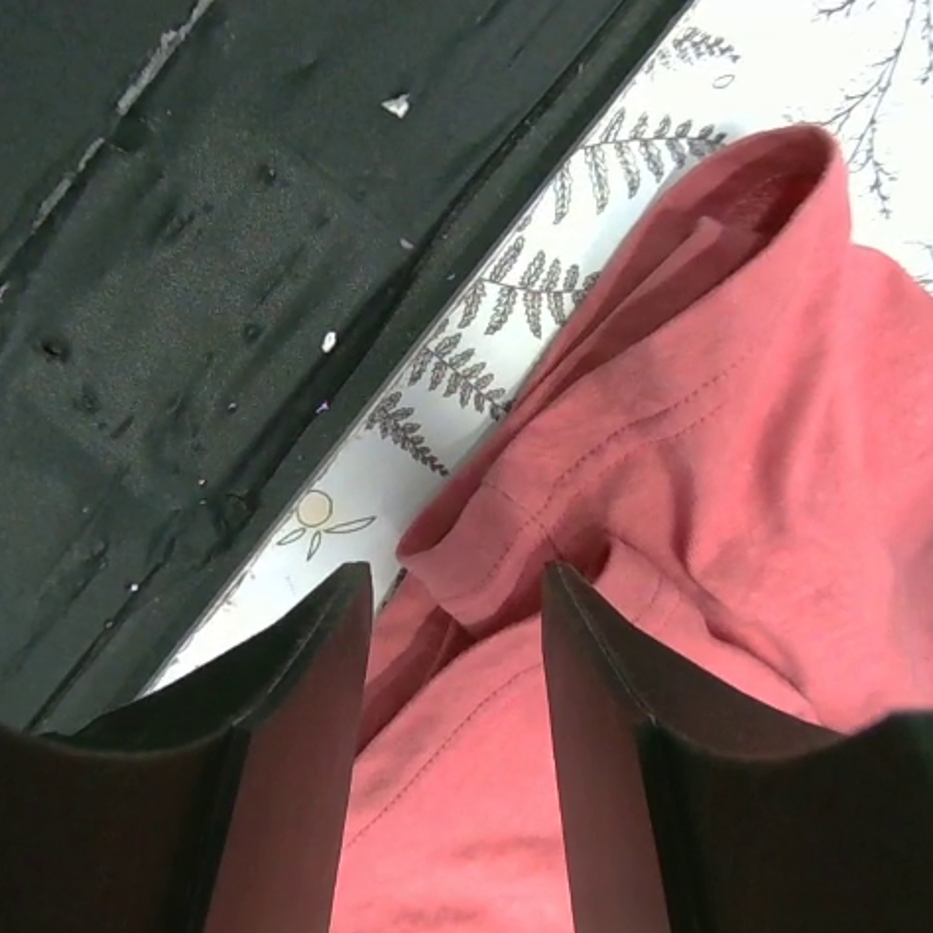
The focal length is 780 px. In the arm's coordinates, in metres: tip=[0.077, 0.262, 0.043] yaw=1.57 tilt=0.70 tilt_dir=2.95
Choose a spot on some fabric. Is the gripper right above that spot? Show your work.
Fabric: at (804, 471)
Spot straight below the gripper: (443, 558)
Gap right in the picture ≈ 0.079 m
Gap up in the picture ≈ 0.018 m
Picture right, in the arm's axes = (cos(yaw), sin(yaw)) = (cos(1.57), sin(1.57)) = (0.001, 1.000)
Picture up, in the arm's axes = (-sin(yaw), cos(yaw)) = (-1.000, 0.001)
Move = gap right × picture right + gap up × picture up = 0.079 × (0.001, 1.000) + 0.018 × (-1.000, 0.001) = (-0.018, 0.079) m
Target = tip + move = (0.077, 0.262) + (-0.018, 0.079) = (0.059, 0.341) m
Length of the move = √((-0.018)² + 0.079²) = 0.081 m
Lined up (within 0.02 m)? 0.081 ≥ 0.02, so no
